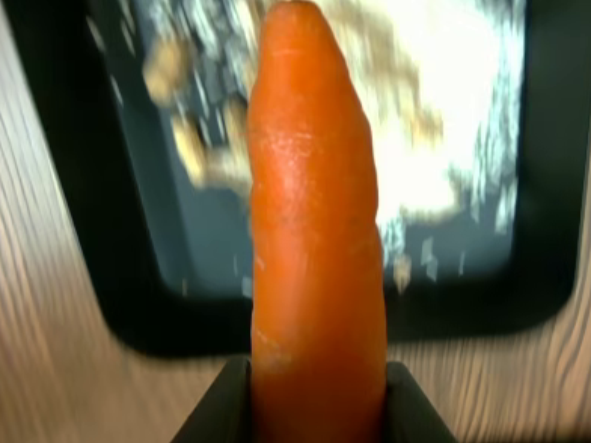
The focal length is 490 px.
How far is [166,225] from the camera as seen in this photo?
22.7 centimetres

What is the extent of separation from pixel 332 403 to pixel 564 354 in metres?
0.216

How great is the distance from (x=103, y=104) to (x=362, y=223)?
0.159m

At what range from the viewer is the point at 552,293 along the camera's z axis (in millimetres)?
194

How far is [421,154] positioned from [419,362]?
11.3 centimetres

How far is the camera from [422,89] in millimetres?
187

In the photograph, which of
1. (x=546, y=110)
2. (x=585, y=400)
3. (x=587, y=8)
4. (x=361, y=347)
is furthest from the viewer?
(x=585, y=400)

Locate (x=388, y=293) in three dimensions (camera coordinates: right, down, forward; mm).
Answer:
(44, 34, 232)

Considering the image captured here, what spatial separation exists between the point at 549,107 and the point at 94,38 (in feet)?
0.582

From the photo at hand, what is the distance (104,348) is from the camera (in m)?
0.263

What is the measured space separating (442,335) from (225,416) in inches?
6.23

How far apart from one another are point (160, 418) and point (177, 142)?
0.537 feet

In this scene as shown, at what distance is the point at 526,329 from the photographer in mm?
196

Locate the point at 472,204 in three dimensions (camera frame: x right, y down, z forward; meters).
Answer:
(0.077, -0.008, 0.210)

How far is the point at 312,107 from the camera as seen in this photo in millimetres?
78

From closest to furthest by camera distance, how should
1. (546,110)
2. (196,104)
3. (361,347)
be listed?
(361,347), (546,110), (196,104)

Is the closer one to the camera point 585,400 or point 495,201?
point 495,201

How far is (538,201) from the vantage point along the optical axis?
197 mm

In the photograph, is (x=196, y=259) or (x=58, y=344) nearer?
(x=196, y=259)

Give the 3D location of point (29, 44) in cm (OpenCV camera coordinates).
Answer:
(-9.0, -6.0, 16.7)

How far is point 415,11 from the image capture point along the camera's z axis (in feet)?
0.588

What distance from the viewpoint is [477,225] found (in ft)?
0.704

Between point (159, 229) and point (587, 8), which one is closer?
point (587, 8)
